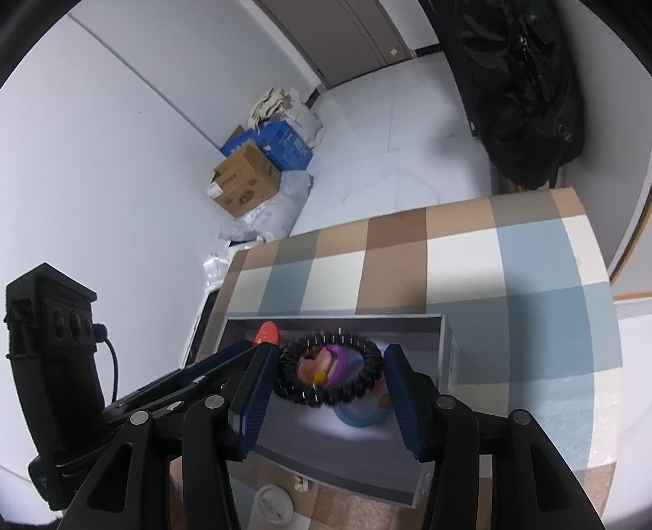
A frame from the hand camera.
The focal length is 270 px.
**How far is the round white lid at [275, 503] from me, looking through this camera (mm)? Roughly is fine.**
155 millimeters

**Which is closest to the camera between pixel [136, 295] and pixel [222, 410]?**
Pixel [222, 410]

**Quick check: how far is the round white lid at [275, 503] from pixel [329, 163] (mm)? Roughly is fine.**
1316 millimeters

